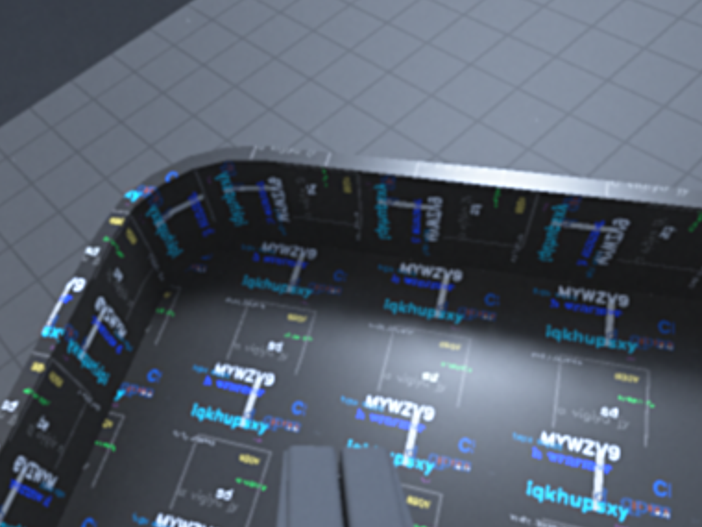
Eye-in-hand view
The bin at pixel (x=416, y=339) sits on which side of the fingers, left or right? right
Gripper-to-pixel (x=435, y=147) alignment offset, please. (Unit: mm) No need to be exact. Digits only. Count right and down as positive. (+64, -36)
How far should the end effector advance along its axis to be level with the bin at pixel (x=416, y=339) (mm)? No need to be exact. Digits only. 129
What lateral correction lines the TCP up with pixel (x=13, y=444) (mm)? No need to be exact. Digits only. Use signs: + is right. -104
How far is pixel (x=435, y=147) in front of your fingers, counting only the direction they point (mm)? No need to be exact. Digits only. 223
